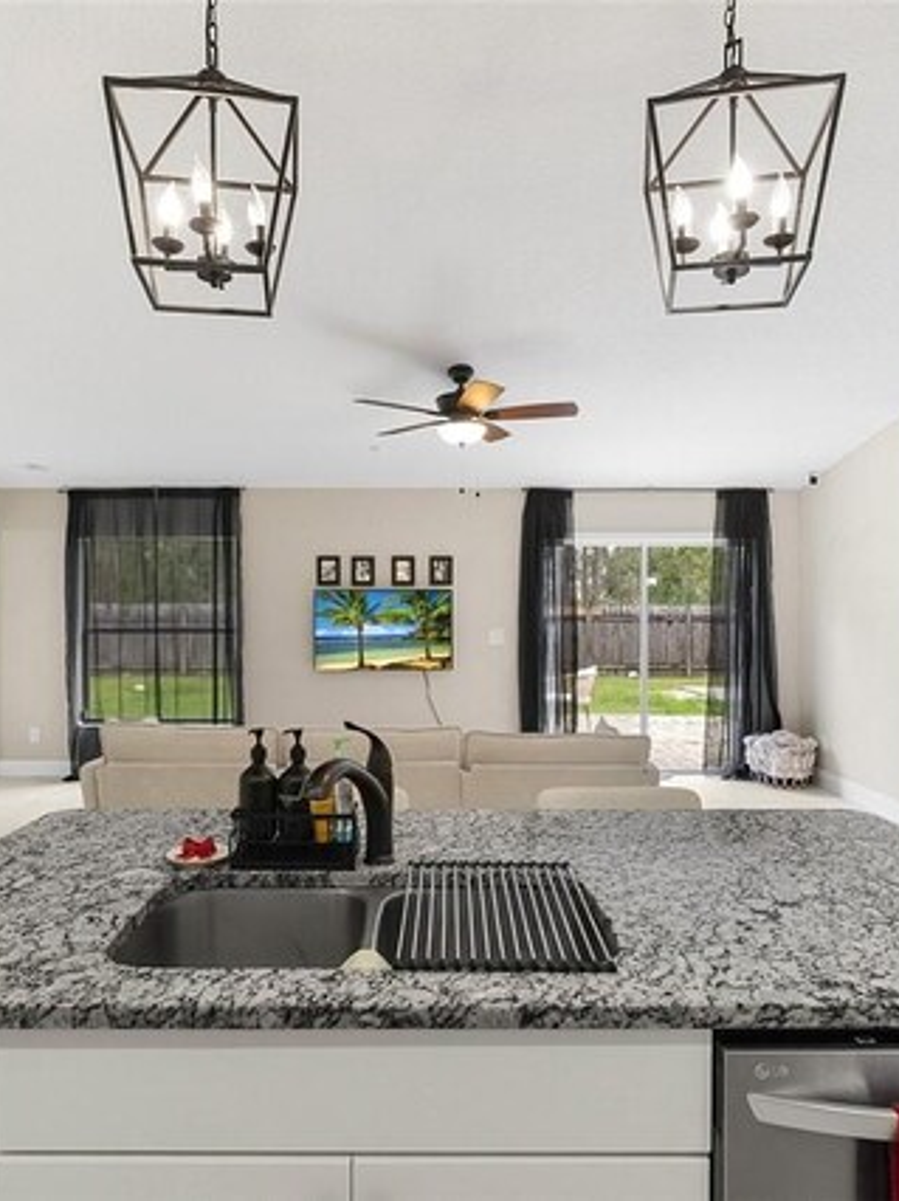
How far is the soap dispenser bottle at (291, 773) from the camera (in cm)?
165.7
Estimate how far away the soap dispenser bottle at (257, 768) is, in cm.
165.0
